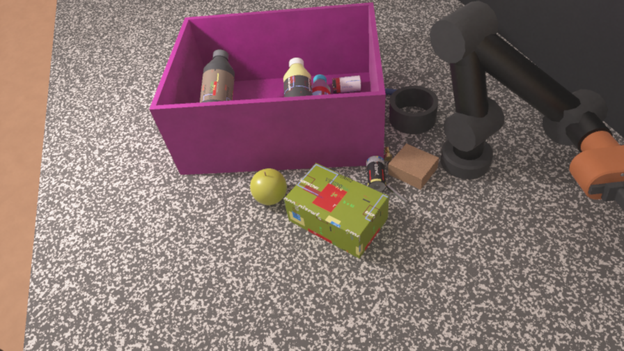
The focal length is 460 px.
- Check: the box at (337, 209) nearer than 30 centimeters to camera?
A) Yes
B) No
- B
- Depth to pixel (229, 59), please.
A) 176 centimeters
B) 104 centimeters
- B
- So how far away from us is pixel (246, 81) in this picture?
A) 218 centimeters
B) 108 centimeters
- B
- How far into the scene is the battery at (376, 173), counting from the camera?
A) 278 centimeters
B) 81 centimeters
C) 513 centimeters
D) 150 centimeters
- B
